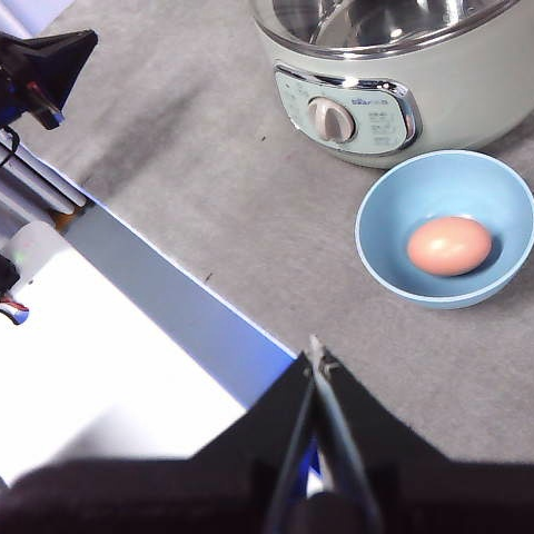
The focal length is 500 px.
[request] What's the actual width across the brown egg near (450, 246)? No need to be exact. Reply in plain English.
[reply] The width of the brown egg near (450, 246) is 6 centimeters.
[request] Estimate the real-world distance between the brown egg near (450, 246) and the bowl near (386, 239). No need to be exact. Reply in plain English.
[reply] The estimated distance from the bowl near (386, 239) to the brown egg near (450, 246) is 5 centimeters.
